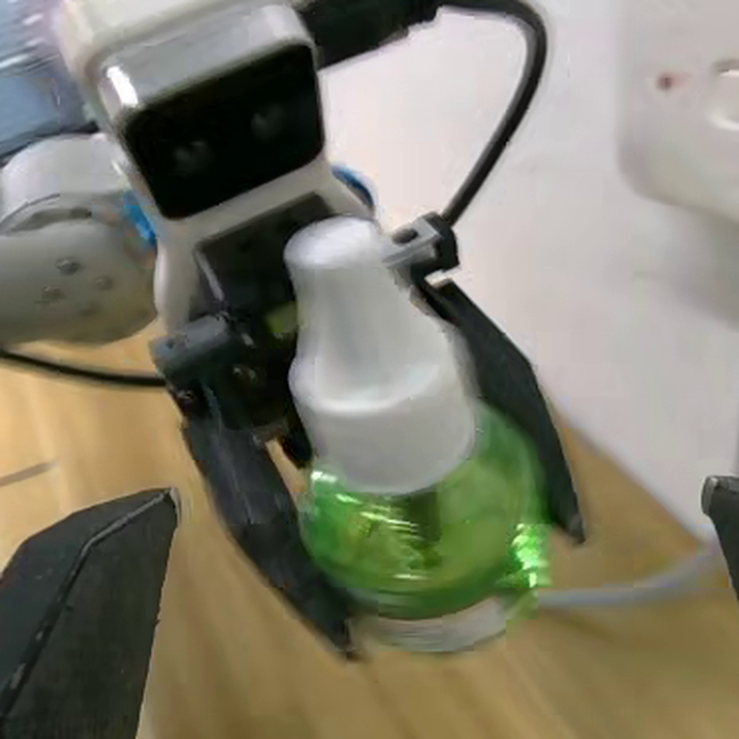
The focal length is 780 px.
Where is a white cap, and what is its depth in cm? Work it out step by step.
Location: (381, 379)
Opposite edges: (310, 228), (427, 486)
Apparent span = sqrt((427 - 310)^2 + (486 - 228)^2) = 283 px
Actual span ≈ 4.8 cm
Distance from the camera = focal length * actual span / apparent span = 780 * 4.8 / 283 = 13.2 cm
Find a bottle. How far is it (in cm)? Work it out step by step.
Location: (421, 512)
Opposite edges: (304, 498), (470, 385)
Apparent span = sqrt((470 - 304)^2 + (498 - 385)^2) = 201 px
Actual span ≈ 3.8 cm
Distance from the camera = focal length * actual span / apparent span = 780 * 3.8 / 201 = 14.7 cm
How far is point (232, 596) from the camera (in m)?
0.375
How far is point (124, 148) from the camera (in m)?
0.149
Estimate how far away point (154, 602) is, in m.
0.096
